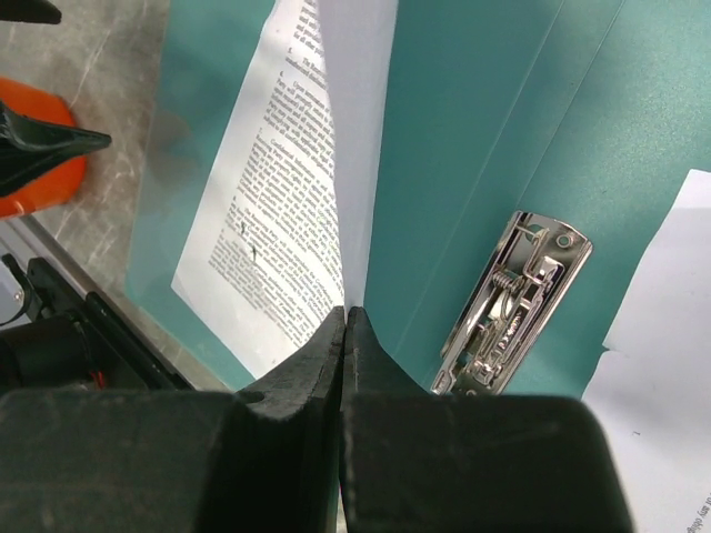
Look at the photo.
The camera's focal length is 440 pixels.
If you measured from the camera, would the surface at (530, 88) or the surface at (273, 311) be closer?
The surface at (530, 88)
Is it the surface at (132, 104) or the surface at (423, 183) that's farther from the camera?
The surface at (132, 104)
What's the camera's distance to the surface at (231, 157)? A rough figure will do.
274 mm
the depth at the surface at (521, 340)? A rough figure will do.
199 mm
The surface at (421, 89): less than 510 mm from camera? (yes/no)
Yes
